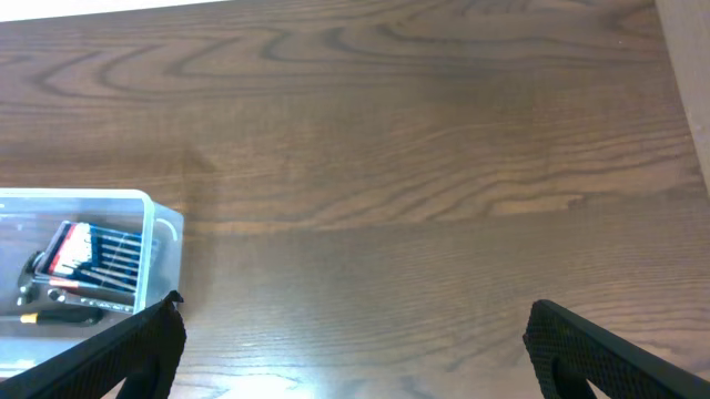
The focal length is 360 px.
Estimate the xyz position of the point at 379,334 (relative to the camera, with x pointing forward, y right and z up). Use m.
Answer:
(0.432, 0.034, -0.164)

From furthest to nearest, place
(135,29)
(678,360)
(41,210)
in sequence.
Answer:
(135,29)
(41,210)
(678,360)

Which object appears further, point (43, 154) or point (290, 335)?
point (43, 154)

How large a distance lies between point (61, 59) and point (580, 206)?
753 millimetres

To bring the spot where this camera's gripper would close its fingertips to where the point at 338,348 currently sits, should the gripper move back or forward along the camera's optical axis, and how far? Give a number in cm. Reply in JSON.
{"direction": "forward", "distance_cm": 33.7}

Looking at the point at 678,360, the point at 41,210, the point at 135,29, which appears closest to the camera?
the point at 678,360

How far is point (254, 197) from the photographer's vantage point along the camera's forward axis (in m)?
0.472

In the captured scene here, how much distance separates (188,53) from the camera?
0.519 metres

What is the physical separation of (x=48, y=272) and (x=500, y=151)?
1.962 ft

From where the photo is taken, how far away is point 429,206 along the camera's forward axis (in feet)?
1.510

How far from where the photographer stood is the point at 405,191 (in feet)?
1.528

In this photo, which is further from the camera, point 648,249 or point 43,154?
point 43,154

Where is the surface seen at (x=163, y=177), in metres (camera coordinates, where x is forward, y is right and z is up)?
(0.483, -0.254, 0.027)

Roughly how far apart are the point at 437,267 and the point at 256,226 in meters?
0.235

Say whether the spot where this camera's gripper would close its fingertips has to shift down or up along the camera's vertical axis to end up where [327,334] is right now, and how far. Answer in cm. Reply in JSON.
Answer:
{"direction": "down", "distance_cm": 13.0}

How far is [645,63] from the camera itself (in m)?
0.487

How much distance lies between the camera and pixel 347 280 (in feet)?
1.465

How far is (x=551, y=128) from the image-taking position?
0.474 m

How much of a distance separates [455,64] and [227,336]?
0.466 m

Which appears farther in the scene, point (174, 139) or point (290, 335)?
point (174, 139)

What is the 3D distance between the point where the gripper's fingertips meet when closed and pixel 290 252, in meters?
0.371

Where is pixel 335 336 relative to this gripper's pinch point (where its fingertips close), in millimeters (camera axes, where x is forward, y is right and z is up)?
(340, -19, -133)

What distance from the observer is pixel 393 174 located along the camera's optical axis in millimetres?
470

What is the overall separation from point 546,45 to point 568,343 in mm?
536

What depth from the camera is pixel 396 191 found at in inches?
18.35

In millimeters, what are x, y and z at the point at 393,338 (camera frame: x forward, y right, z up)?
(431, 50, -169)

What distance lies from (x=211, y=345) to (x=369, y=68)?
41.7 centimetres
